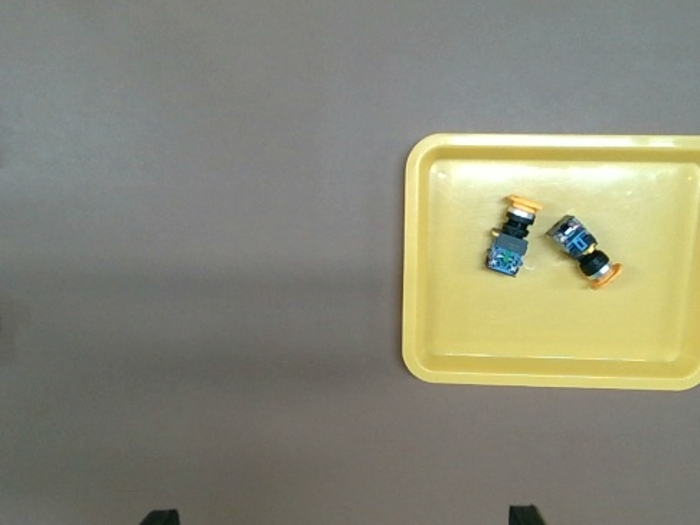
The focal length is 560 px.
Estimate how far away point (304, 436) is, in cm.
66.9
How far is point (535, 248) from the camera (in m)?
0.60
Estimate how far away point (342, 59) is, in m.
0.57
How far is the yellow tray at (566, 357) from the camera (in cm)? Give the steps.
Real size ≈ 26.2 cm
Edge pixels: (567, 386), (573, 136)
Apparent size = √((573 - 567)² + (386 - 136)²) = 250 px
Distance = focal length × real size / apparent size = 560 × 26.2 / 250 = 58.7 cm
